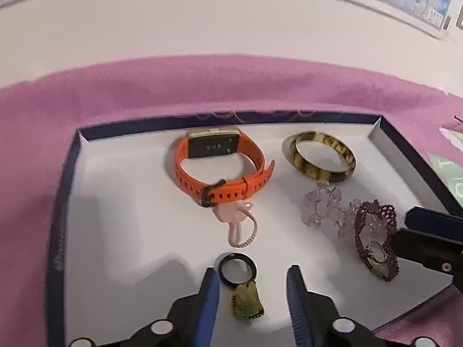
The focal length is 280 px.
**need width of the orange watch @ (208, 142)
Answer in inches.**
2.6

